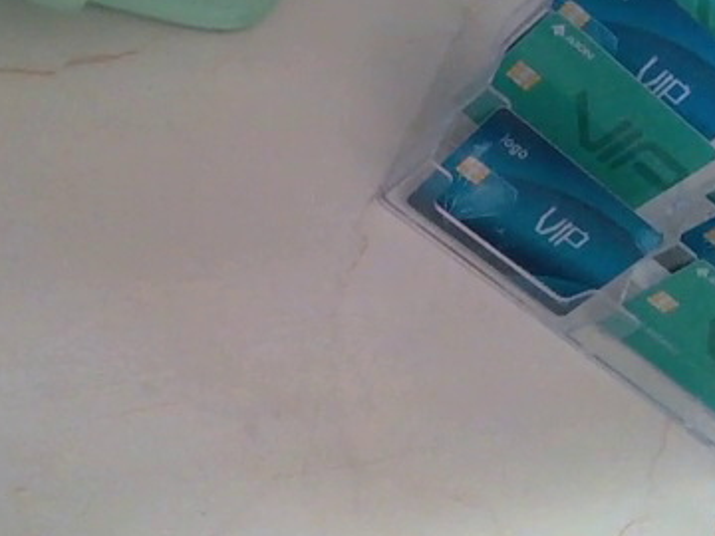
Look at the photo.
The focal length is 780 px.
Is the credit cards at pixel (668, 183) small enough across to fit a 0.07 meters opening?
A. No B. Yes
B
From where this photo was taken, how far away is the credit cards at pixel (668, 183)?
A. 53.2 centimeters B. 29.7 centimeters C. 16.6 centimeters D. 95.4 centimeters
B
